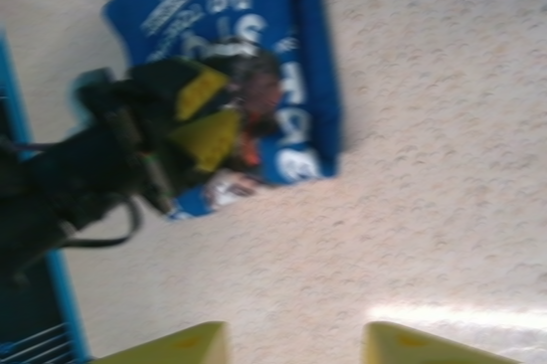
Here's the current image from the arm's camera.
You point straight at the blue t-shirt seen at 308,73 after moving 1.1 centimetres right and 2.8 centimetres up.
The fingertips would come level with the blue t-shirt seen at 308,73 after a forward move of 21.9 centimetres.
